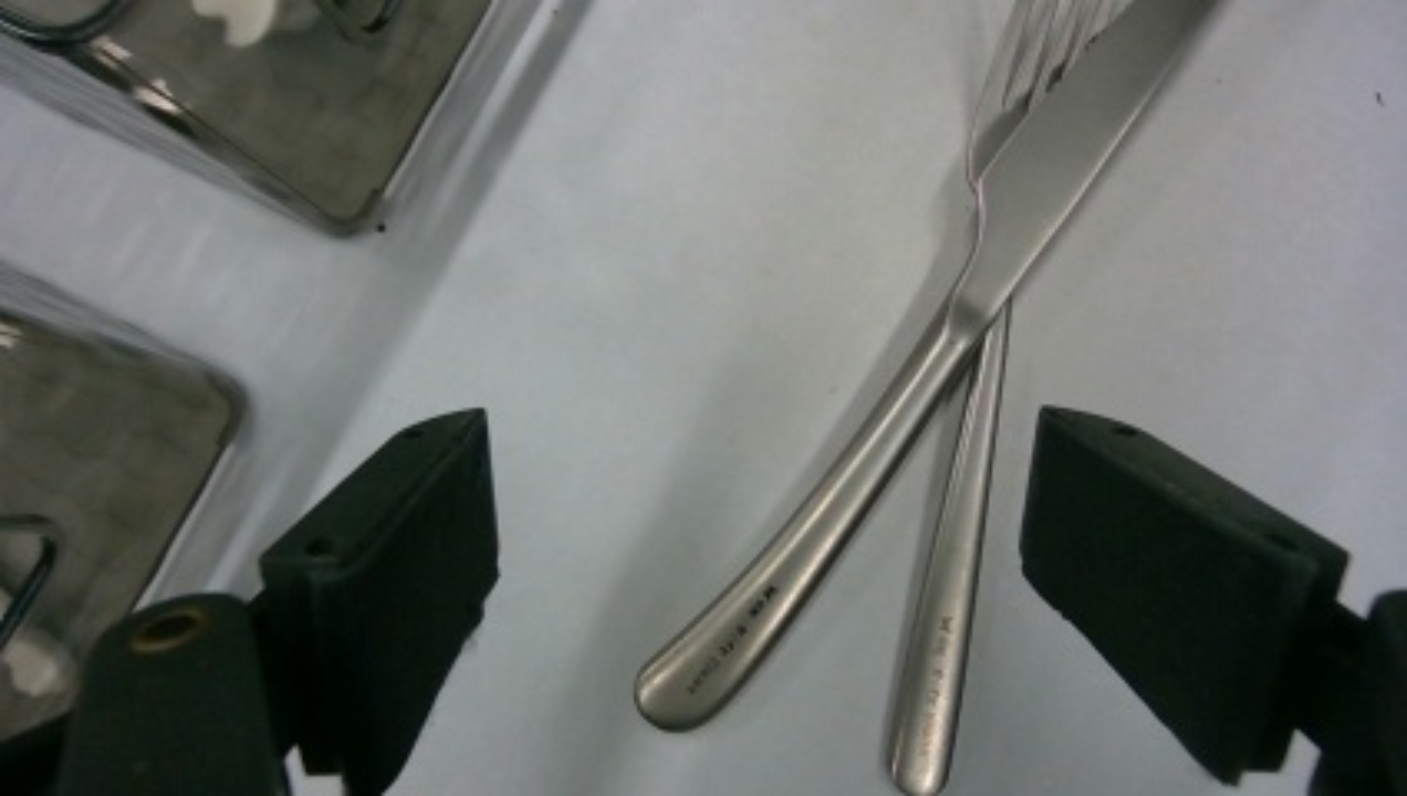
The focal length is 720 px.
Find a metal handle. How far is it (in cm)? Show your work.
Position in the image: (695, 671)
Opposite edges: (656, 720), (982, 327)
Span in the image = √((982 - 656)² + (720 - 327)²) = 511 px
Real span ≈ 11.3 cm
Depth = focal length × real span / span in the image = 720 × 11.3 / 511 = 15.9 cm
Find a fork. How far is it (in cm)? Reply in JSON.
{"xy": [920, 747], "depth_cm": 15.4}
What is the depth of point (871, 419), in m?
0.165
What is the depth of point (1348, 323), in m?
0.165
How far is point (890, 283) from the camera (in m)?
0.170
